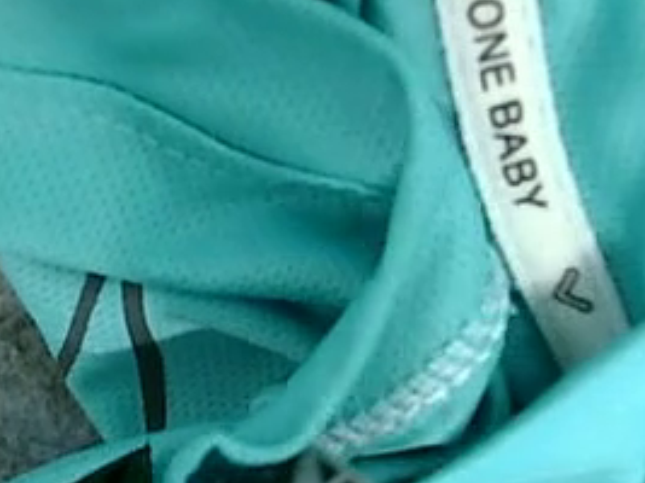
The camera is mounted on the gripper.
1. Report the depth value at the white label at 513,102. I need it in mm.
129 millimetres from the camera.
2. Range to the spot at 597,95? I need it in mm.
That's 128 millimetres.
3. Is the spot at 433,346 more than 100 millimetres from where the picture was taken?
Yes
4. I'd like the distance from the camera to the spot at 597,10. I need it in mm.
Somewhere near 126 millimetres.
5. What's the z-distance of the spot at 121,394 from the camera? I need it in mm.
Roughly 138 millimetres.
